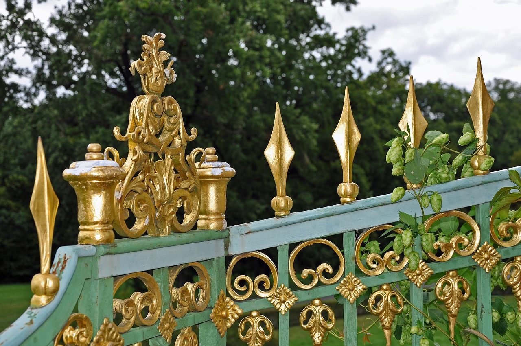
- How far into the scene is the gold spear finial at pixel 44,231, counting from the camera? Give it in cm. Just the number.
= 160
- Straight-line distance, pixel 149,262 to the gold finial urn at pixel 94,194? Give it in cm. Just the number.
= 22
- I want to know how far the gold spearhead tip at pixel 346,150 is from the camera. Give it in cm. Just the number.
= 210
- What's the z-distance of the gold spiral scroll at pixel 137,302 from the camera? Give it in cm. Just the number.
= 178
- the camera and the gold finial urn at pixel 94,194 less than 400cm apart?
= yes
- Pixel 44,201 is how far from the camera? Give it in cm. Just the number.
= 160
